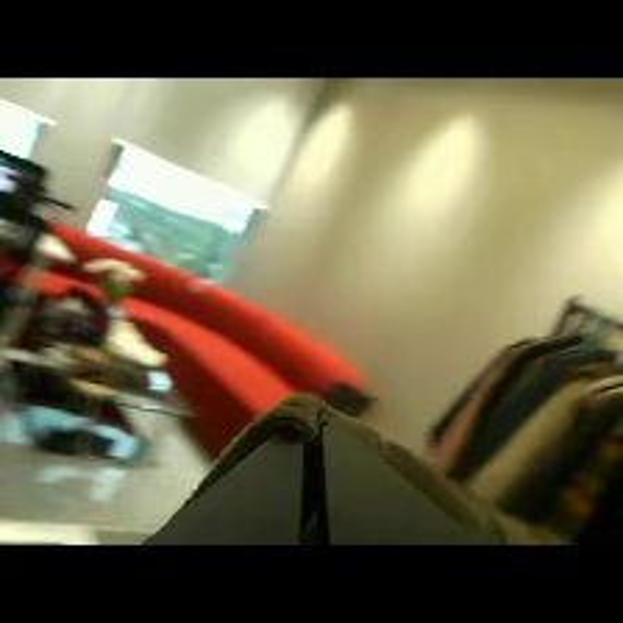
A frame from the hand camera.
What's farther from the viewpoint: pixel x=604, y=465 or pixel x=599, y=346? Format: JSON

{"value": "pixel x=599, y=346"}

How much distance separates the camera from pixel x=109, y=404? Give it in m. Format: JSON

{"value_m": 1.77}

Give me the depth of pixel x=518, y=515. Give it in m. Format: JSON

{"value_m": 1.30}

Pixel x=527, y=490: less than 2 meters from camera? Format: JSON

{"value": true}

What's the distance from my viewpoint to pixel x=588, y=382? Give it in m. Format: JSON

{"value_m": 1.31}

For this image, determine the depth of pixel x=507, y=474. Give it in m. Format: JSON

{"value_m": 1.33}

